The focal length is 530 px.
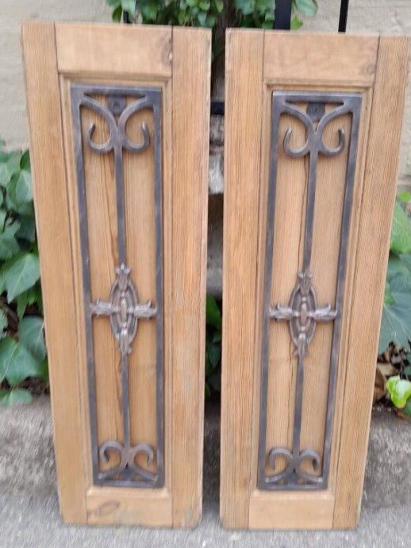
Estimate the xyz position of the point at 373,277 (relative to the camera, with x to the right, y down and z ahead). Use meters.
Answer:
(0.38, 0.01, 1.18)

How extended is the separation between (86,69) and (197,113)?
0.23m

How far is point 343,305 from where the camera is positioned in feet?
3.94

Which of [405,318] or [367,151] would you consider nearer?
[367,151]

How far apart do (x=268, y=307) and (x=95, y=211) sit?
17.3 inches

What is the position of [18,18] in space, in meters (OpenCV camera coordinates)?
(-0.61, -0.84, 1.77)

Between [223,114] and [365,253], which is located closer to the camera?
[365,253]

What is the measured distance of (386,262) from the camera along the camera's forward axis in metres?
1.17

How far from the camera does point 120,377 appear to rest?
1.27m

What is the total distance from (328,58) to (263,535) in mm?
1135

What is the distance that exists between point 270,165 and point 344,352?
1.54 ft

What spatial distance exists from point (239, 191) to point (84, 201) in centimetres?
33

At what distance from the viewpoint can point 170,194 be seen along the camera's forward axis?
1.13 m

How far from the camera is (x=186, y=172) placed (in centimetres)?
111

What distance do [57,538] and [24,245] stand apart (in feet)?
2.63

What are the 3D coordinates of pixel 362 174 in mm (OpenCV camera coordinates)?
(334, -211, 1113)

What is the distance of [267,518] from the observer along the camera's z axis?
1.35 meters

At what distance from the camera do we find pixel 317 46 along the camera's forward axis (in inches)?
40.9

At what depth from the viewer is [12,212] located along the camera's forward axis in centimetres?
157

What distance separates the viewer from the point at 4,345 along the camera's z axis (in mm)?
1550
